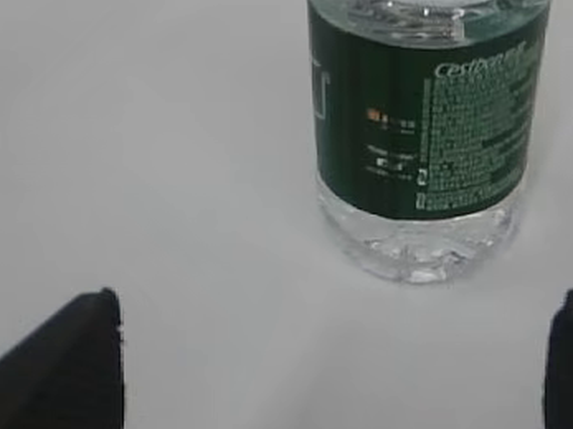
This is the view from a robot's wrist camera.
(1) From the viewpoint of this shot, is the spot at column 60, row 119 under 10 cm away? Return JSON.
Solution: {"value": false}
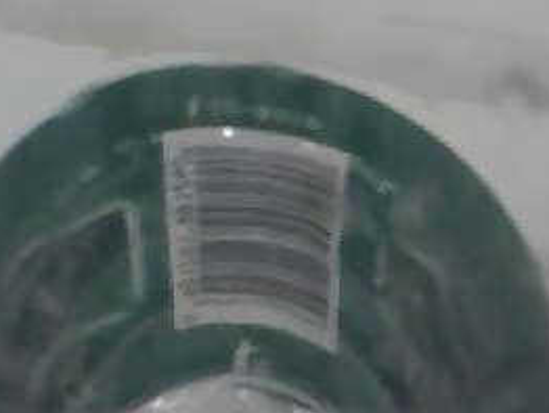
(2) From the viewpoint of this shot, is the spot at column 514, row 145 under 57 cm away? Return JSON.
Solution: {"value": true}
